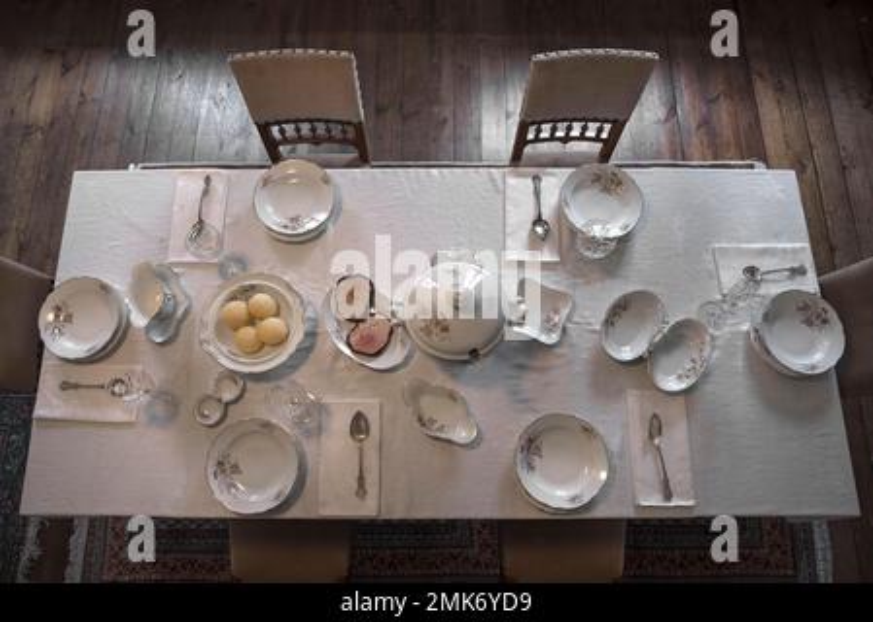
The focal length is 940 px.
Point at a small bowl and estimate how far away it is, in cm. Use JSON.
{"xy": [681, 356], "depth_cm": 233.4}
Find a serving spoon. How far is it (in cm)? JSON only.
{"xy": [660, 455], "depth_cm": 227.0}
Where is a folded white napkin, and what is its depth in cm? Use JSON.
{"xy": [667, 448], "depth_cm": 227.8}
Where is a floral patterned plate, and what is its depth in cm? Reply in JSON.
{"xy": [255, 465], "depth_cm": 228.2}
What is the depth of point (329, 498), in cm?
226.1
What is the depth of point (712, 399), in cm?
231.6
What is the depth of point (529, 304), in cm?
239.3
